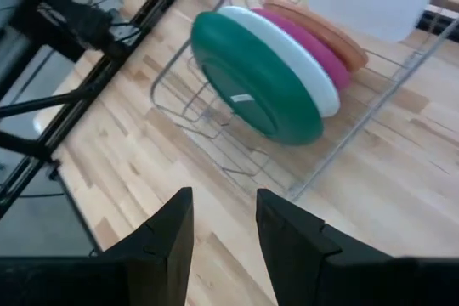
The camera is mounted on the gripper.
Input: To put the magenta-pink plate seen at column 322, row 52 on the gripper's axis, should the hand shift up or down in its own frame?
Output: up
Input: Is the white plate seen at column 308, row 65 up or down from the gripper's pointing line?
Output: up
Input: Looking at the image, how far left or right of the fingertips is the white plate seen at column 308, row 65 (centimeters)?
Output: 11.4 to the right
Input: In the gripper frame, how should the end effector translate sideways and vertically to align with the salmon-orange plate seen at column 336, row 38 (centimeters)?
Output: 16.9 to the right, 7.3 up
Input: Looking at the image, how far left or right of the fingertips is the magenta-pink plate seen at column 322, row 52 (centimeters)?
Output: 14.4 to the right
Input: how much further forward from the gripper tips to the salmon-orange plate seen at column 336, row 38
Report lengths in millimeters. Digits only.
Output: 293
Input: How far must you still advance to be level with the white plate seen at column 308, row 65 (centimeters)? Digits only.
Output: 23.0
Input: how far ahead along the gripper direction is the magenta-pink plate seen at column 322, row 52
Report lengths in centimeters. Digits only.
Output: 27.1
